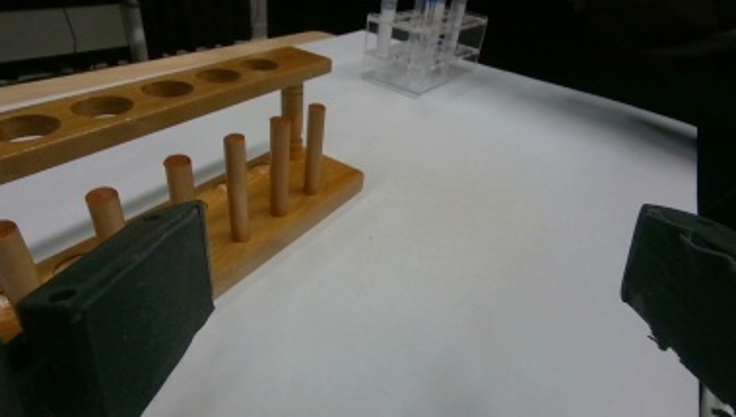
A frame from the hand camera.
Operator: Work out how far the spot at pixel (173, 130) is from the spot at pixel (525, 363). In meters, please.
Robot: 0.305 m
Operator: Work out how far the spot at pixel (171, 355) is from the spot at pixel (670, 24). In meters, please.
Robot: 0.502 m
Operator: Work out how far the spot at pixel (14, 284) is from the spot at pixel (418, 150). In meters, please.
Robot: 0.290 m
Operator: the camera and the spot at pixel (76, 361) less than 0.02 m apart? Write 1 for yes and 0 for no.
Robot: 0
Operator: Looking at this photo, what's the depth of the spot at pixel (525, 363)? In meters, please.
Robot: 0.195 m
